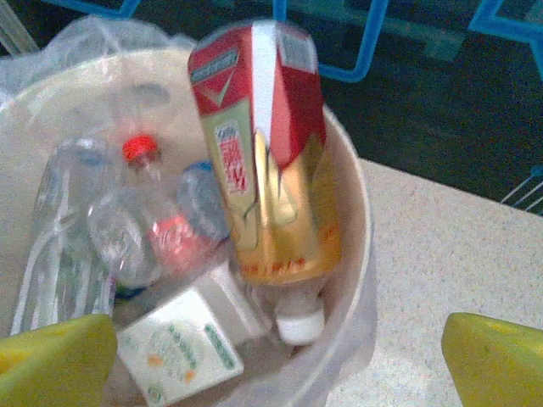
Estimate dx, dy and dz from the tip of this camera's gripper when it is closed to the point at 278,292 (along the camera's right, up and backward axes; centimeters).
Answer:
(0.2, -1.7, -10.5)

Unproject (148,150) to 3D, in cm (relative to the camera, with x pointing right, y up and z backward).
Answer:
(-11.1, 5.1, -29.8)

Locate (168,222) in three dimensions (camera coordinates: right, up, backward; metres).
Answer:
(-0.062, -0.009, -0.198)

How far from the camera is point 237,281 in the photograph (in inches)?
8.01

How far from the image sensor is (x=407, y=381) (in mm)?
404

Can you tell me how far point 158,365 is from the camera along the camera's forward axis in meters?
0.22

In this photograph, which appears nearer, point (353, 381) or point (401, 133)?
point (353, 381)

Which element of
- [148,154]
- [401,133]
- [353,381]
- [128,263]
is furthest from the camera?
[401,133]

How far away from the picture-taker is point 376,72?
42.3cm

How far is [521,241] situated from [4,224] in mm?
617

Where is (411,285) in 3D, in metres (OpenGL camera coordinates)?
(0.192, -0.109, -0.460)

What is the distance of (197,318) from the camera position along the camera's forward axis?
205mm

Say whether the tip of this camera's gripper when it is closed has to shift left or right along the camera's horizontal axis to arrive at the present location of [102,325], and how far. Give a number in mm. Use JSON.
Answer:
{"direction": "left", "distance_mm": 46}

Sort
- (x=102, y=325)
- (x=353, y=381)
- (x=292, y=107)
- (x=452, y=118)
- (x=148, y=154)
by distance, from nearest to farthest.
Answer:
1. (x=102, y=325)
2. (x=292, y=107)
3. (x=148, y=154)
4. (x=353, y=381)
5. (x=452, y=118)

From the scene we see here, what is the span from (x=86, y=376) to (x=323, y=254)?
129mm

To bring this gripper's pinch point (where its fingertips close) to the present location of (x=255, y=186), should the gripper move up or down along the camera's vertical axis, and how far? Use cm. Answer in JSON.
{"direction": "up", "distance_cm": 4.6}

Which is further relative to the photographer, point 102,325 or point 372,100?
point 372,100

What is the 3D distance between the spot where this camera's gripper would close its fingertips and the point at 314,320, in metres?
0.09

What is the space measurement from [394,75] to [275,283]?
13.66 inches

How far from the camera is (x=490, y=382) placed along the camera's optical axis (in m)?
0.07

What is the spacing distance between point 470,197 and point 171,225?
0.50 m

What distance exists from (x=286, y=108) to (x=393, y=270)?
372mm

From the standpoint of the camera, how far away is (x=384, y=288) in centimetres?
45.8

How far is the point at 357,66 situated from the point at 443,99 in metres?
0.12

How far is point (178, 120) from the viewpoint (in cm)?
30.4

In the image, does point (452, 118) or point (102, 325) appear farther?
point (452, 118)

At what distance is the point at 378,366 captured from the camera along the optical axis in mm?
412
